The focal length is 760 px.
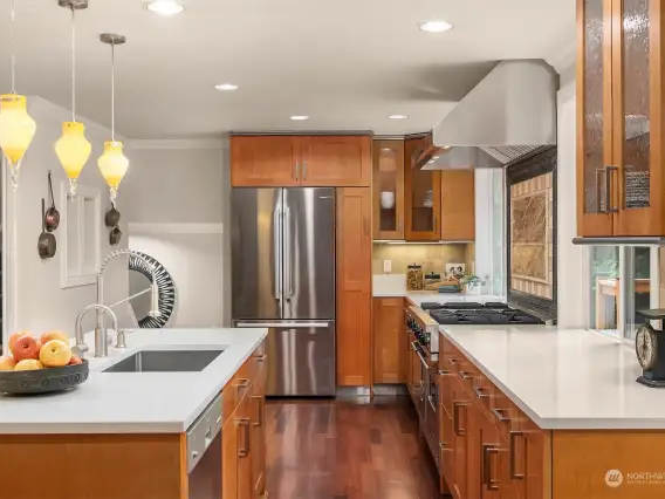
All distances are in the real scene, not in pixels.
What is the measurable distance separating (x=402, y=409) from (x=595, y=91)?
4161mm

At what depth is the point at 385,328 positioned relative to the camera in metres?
6.93

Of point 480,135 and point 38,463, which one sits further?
point 480,135

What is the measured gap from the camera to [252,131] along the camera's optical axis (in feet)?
22.1

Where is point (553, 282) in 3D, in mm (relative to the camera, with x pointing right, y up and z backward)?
(1241, -188, -4299)

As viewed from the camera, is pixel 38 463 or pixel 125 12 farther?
pixel 125 12

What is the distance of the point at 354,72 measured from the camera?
14.6 ft

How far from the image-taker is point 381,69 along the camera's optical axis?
14.4 feet

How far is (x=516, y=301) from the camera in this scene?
17.1 ft

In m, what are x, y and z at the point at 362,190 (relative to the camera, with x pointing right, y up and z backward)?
(0.27, 0.53, -6.78)

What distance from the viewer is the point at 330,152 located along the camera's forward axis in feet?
22.2

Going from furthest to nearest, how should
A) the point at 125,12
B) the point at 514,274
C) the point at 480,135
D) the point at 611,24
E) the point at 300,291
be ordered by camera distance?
the point at 300,291 → the point at 514,274 → the point at 480,135 → the point at 125,12 → the point at 611,24

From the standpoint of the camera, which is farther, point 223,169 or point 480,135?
point 223,169

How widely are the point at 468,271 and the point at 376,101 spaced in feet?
8.12

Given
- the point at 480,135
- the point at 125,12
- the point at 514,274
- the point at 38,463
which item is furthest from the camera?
the point at 514,274

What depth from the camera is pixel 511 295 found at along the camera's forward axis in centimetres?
538

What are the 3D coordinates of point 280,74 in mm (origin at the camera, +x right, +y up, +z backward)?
(-309, 1038, -4499)

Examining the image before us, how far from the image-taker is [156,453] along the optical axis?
2073 mm

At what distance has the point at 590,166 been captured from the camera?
108 inches

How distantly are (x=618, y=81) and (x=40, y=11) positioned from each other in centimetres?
236

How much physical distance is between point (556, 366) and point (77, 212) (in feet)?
14.6

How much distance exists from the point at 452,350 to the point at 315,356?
9.90 ft

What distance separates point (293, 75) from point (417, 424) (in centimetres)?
284
